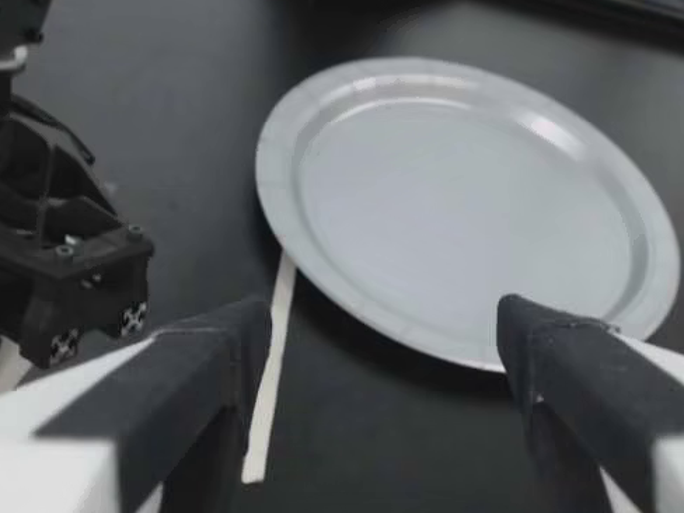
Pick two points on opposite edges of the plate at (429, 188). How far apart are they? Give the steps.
True span ~ 25.7 cm
Edge pixels: (258, 147), (677, 286)
Apparent span = sqrt((677 - 258)**2 + (286 - 147)**2) = 441 px
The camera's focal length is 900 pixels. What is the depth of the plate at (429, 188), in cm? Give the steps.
Depth = focal length * true span / apparent span = 900 * 25.7 / 441 = 52.4 cm
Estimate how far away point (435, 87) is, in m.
0.604
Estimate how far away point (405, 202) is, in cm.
53.0
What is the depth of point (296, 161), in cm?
52.3
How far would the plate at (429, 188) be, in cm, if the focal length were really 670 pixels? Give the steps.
Depth = focal length * true span / apparent span = 670 * 25.7 / 441 = 39.0 cm
